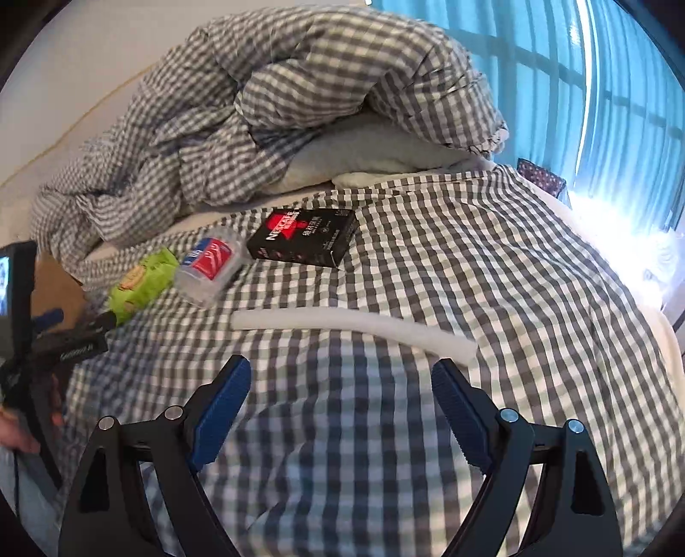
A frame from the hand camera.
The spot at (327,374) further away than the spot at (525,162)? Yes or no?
no
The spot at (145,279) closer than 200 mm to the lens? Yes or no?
no
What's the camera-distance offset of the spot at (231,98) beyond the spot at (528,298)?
About 167 mm further away.
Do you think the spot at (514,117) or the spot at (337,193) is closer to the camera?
the spot at (337,193)
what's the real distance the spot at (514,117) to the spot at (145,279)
Around 1855 mm, point to point.
